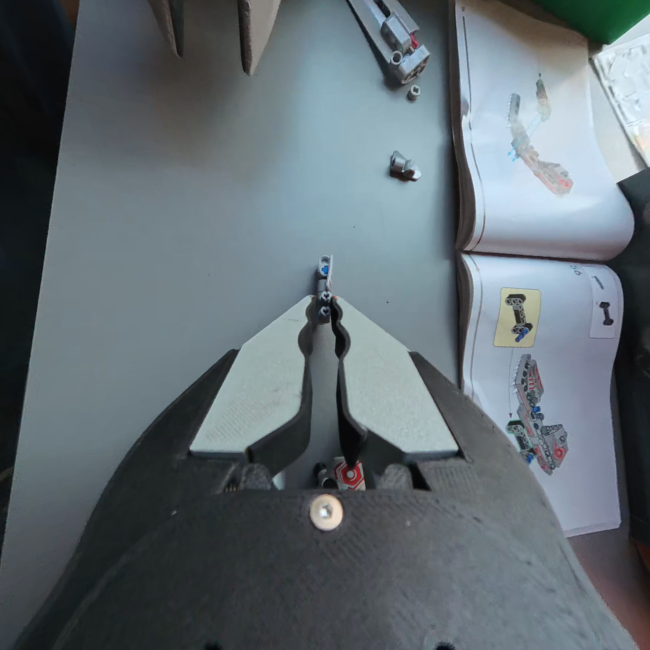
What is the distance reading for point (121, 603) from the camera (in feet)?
0.130

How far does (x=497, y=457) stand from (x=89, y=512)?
17.9 centimetres

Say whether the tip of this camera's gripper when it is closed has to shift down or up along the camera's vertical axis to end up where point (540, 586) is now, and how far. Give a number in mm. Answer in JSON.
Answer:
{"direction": "down", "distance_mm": 54}

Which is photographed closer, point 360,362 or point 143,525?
point 143,525

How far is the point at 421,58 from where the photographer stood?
0.578 ft

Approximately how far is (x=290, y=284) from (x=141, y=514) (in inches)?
4.96

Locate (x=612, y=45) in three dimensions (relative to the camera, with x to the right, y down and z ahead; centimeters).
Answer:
(24.8, -24.1, 23.5)

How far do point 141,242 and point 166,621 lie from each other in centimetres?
15.9

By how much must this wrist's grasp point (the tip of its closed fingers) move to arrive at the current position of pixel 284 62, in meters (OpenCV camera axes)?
(-0.025, -0.152, 0.020)

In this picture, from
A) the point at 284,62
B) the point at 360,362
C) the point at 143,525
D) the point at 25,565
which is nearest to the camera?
the point at 143,525

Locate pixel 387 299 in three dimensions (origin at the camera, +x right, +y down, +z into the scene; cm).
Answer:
(4.0, -1.6, 17.4)

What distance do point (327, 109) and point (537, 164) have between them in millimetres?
151

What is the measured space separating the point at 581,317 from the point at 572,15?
9.65 inches

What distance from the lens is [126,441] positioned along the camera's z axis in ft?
0.452

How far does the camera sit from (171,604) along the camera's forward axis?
40 mm

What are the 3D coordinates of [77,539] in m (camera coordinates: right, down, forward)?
(-0.118, 0.102, 0.130)

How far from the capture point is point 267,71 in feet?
0.556

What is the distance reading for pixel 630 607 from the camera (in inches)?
7.59

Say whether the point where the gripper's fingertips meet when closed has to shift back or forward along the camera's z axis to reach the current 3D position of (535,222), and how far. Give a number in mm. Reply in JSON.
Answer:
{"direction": "forward", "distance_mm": 25}

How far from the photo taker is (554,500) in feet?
0.610

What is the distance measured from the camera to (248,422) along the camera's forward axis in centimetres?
7.1

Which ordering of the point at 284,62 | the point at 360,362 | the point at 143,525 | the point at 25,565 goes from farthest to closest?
the point at 284,62, the point at 25,565, the point at 360,362, the point at 143,525

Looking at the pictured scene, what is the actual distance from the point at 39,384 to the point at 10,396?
27mm

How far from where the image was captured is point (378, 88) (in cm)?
18.5

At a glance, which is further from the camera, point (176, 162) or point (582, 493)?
point (582, 493)

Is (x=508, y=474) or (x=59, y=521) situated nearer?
(x=508, y=474)

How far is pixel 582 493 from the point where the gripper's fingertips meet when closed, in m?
0.227
